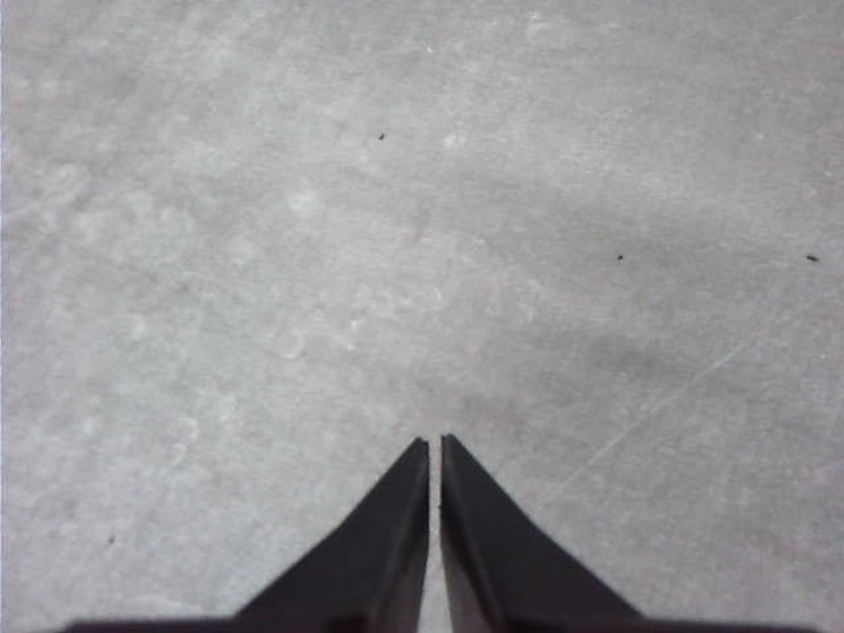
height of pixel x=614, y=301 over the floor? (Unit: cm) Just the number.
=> 0.0
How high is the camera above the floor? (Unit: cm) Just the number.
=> 27.2
